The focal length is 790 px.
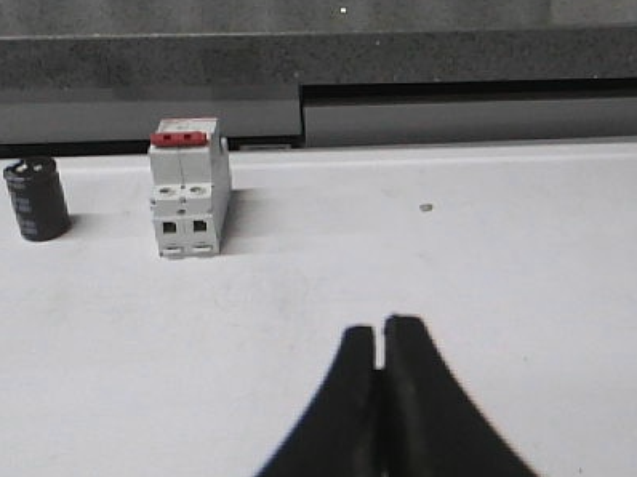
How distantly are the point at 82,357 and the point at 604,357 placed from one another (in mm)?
263

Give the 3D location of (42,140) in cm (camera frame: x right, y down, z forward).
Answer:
(-20.5, -7.4, 60.4)

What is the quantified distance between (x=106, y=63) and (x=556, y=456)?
0.38 metres

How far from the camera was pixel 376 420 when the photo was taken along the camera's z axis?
0.09 m

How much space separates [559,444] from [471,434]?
291 millimetres

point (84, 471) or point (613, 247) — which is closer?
point (84, 471)

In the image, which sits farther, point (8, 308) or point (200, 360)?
point (8, 308)

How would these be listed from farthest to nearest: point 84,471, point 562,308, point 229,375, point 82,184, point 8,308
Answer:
point 82,184 → point 8,308 → point 562,308 → point 229,375 → point 84,471

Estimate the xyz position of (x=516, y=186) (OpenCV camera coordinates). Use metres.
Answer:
(0.136, -0.035, 0.534)

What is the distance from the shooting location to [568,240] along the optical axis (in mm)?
478

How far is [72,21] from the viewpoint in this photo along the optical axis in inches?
22.09

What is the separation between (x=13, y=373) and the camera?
1.348 ft

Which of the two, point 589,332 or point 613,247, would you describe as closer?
point 589,332

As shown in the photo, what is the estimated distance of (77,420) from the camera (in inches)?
15.07

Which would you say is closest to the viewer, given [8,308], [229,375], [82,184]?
[229,375]

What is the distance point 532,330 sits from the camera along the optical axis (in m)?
0.41

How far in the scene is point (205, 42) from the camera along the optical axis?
53.1 centimetres

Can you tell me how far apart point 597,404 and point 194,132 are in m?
0.27

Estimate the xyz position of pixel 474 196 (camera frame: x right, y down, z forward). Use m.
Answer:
(0.106, -0.028, 0.527)

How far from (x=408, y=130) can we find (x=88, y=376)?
0.30 m

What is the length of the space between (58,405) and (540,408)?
22.5cm

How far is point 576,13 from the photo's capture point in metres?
0.54

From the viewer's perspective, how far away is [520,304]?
43.0cm
